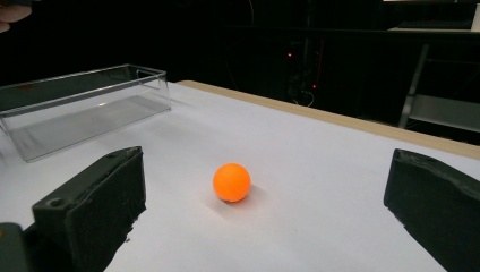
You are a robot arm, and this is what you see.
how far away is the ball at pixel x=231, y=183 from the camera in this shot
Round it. About 24 cm from the camera.
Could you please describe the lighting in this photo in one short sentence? The tabletop is well lit, while the background is very dark.
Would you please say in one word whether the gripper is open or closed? Open
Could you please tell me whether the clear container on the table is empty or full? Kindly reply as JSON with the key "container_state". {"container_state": "empty"}
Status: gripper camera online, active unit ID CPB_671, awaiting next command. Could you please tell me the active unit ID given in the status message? The active unit ID is CPB_671.
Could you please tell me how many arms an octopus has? Eight arms
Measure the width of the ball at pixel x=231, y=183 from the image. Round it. 4 cm or so.
